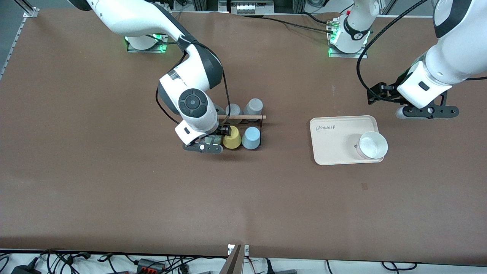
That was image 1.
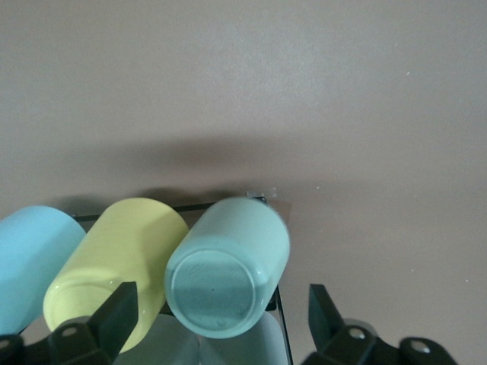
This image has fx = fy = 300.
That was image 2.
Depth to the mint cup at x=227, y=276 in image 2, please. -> Approximately 163 mm.
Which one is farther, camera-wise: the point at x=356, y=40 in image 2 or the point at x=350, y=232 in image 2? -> The point at x=350, y=232 in image 2.
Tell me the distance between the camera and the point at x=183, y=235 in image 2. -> Approximately 222 mm.
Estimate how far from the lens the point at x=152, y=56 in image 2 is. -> Approximately 272 mm.
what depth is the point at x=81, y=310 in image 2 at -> Approximately 157 mm.
